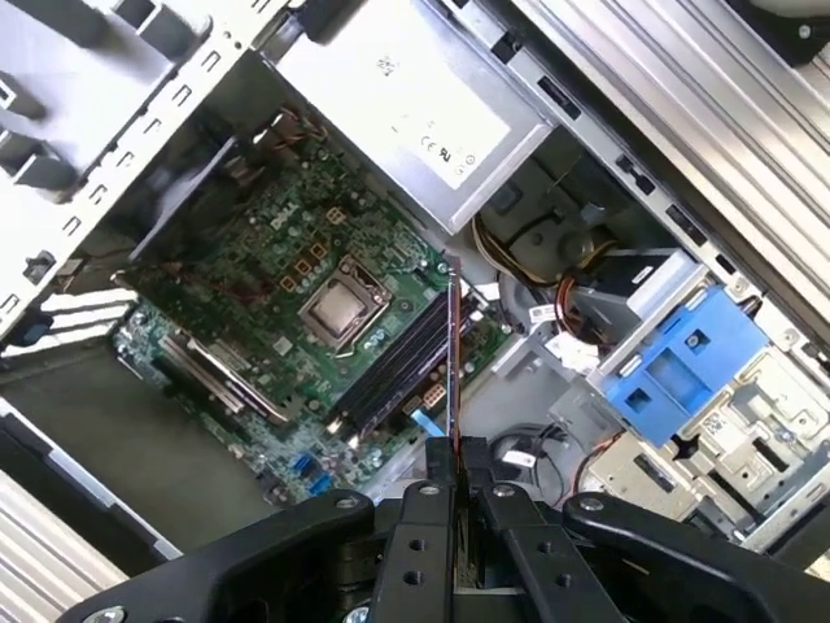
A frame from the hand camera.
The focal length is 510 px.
Input: Is the blue drive bracket seen at (702,344) small enough across to fit a 7 centimeters opening? (Y/N)
Output: Y
Input: I'd like to know the width of the square processor socket seen at (353,297). Roughly is fine.
Output: approximately 7 centimeters
Input: In the actual world, the blue drive bracket seen at (702,344) is how far from the square processor socket seen at (353,297)? Roughly is fine.
Output: approximately 25 centimeters
Input: What is the longest measurement of the blue drive bracket seen at (702,344)? Roughly is fine.
Output: approximately 8 centimeters
